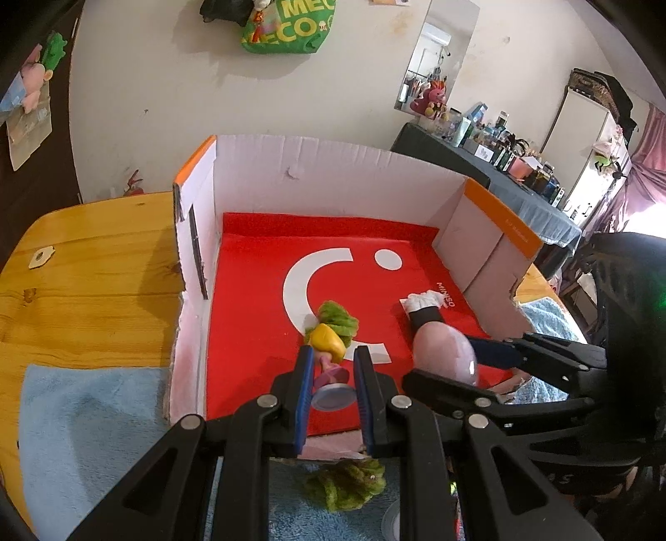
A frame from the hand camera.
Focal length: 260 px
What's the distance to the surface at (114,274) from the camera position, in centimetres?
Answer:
18.8cm
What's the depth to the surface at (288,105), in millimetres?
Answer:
945mm
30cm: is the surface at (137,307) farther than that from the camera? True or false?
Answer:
false
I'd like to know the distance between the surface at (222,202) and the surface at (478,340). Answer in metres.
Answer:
0.248m
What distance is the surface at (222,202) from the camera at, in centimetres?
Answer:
22.0cm
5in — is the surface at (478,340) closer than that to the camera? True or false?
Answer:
false
